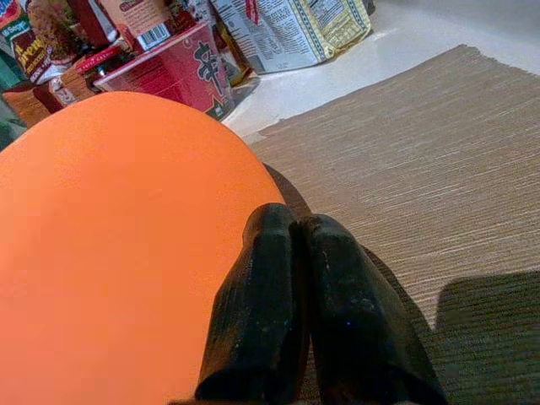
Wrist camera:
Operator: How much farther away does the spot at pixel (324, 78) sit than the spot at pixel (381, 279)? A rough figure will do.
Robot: About 225 millimeters.
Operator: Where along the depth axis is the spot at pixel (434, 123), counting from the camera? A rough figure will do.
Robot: About 163 millimeters.
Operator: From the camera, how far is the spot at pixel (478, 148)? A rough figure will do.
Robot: About 136 millimeters.
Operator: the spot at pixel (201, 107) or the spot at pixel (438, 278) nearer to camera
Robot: The spot at pixel (438, 278).
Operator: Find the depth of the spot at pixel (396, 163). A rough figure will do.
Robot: About 153 millimeters.
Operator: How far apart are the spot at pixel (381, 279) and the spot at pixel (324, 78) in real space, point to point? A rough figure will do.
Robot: About 258 millimeters.
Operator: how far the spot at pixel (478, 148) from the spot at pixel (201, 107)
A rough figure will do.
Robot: About 244 millimeters.
